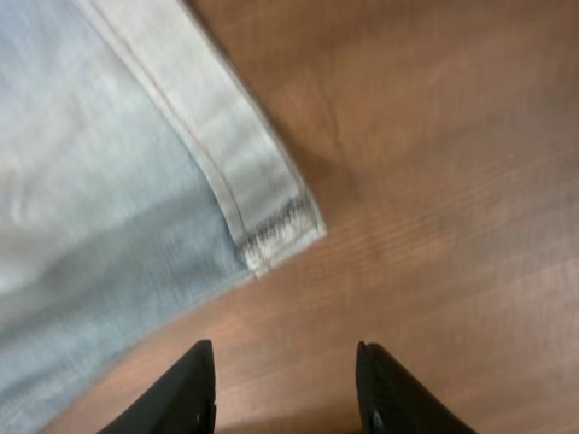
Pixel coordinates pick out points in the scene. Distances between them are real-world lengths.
How long would a straight line from the spot at <278, 104> to the spot at <316, 376> be? Roughly is fine. 5 inches
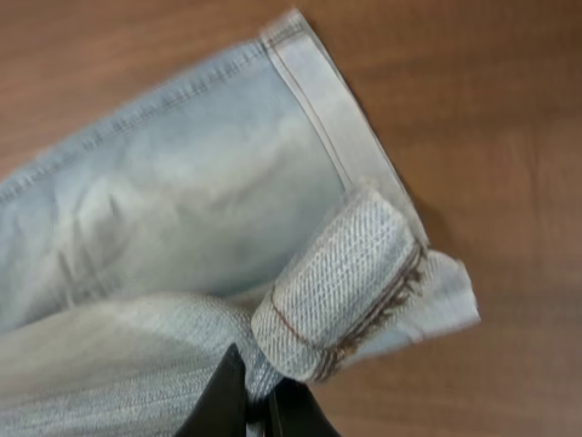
How long would a straight line from the spot at <404, 374> to the spot at <500, 131> be? Roughly is fine. 7 inches
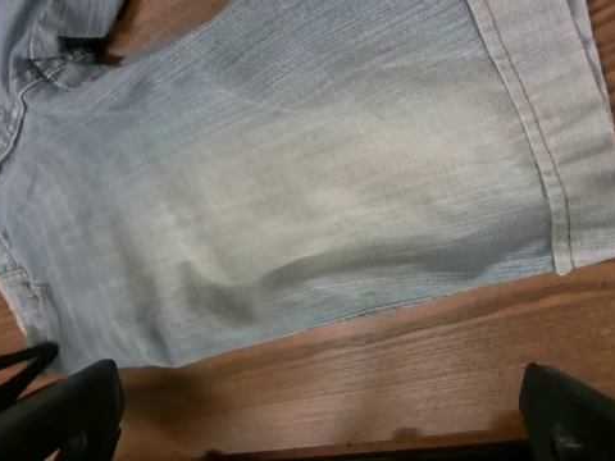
How long would a straight line from the spot at <173, 238> to the spot at <573, 406> be? Roughly is fine. 11 inches
